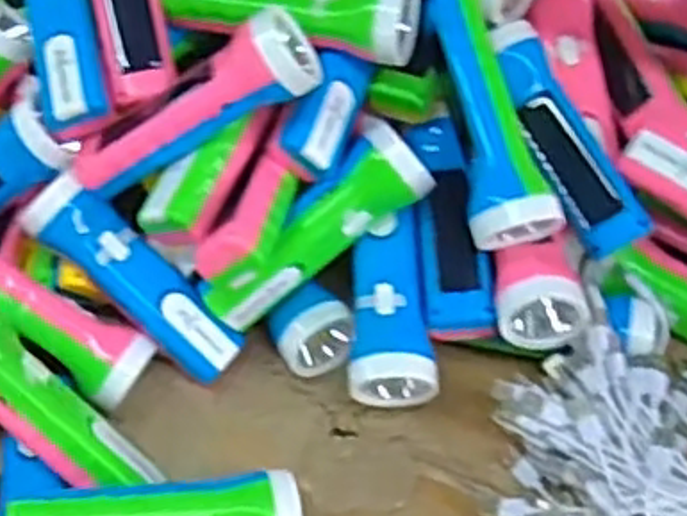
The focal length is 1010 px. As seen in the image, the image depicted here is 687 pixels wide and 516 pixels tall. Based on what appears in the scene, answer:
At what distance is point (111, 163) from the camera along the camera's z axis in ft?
2.04

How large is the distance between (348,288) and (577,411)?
0.16 meters

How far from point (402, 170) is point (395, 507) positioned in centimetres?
20.5

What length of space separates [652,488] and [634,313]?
113mm

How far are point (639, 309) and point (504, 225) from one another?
0.11 m

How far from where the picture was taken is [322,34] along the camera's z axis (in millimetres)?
620

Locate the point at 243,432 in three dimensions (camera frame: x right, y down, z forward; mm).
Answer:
(-65, 113, 659)

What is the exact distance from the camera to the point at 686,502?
0.59 m

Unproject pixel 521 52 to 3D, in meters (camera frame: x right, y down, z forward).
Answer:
(0.117, -0.135, 0.668)

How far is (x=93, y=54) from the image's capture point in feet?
2.06

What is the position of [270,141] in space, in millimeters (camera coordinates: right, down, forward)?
(-46, -74, 638)

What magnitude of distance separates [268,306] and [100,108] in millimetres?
165

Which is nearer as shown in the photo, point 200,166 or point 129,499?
point 129,499

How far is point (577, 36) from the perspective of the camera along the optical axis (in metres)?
0.70

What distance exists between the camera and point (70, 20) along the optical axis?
25.03 inches

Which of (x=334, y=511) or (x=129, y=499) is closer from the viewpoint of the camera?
(x=129, y=499)

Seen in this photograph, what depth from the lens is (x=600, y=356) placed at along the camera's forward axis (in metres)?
0.61

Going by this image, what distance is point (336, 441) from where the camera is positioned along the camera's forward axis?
648mm

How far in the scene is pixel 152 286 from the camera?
644 mm

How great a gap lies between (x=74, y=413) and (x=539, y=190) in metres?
0.30
